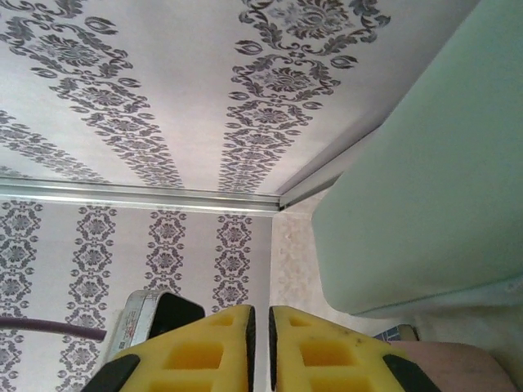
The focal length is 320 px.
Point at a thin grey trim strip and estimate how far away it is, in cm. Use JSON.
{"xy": [37, 189], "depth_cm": 59.5}
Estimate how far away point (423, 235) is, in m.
0.101
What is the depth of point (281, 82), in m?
0.211
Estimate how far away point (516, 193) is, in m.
0.070
